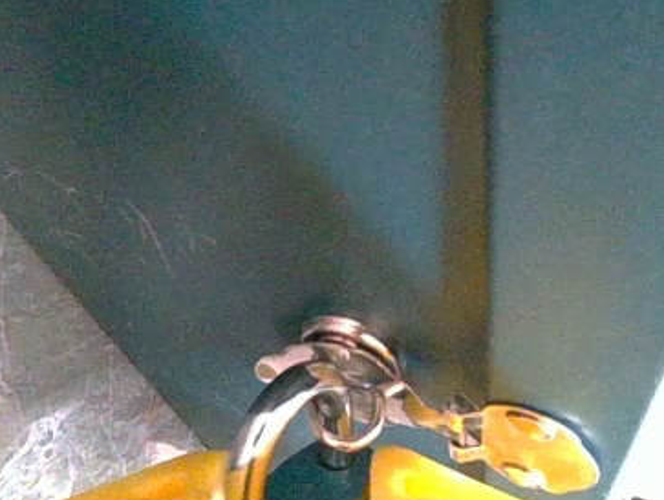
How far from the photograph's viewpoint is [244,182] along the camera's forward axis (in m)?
0.067

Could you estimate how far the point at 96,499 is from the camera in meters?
0.076

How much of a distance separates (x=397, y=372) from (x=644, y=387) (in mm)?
27

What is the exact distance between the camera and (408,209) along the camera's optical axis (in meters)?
0.062

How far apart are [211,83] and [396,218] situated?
20 mm

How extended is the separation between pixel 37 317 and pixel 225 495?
38 mm

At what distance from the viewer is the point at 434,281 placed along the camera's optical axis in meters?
0.068

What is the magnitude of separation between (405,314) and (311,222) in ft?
0.049

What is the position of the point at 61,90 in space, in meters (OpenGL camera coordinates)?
(-0.025, 0.015, -0.064)

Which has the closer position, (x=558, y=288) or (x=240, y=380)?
(x=558, y=288)

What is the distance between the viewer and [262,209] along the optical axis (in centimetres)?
7.0

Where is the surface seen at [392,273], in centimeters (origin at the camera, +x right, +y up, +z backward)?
(0.6, -0.2, -7.1)

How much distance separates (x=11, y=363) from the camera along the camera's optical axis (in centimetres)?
9.3

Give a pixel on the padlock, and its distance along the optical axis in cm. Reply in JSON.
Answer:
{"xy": [249, 460], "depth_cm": 7.7}

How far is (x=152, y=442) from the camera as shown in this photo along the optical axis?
132 mm

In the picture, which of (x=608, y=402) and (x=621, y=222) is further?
(x=608, y=402)

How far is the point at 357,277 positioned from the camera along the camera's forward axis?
0.074 metres

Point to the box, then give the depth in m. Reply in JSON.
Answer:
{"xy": [255, 55], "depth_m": 0.053}

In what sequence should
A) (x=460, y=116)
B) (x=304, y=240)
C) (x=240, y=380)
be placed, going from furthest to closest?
(x=240, y=380)
(x=304, y=240)
(x=460, y=116)
